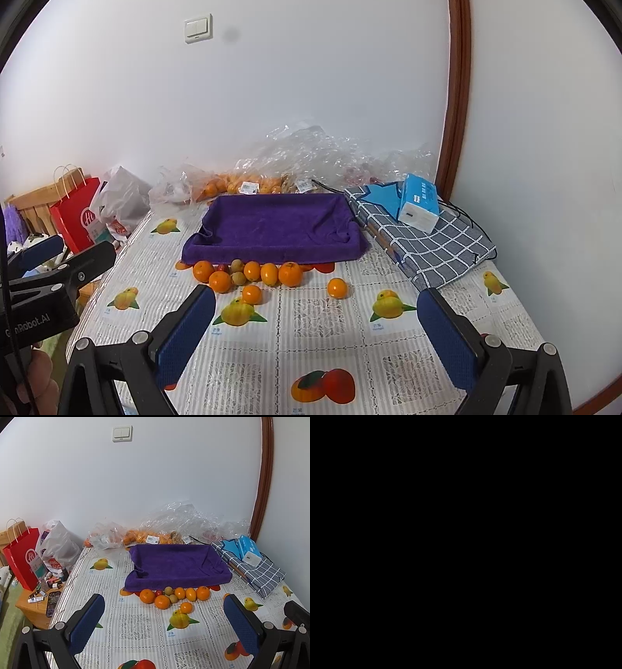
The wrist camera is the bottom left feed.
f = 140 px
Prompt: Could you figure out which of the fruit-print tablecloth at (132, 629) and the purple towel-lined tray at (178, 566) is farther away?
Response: The purple towel-lined tray.

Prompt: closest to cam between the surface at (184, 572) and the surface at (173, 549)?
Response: The surface at (184, 572).

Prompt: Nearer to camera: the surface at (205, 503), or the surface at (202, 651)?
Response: The surface at (202, 651).

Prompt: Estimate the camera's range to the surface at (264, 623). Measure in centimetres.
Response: 5.7 cm.

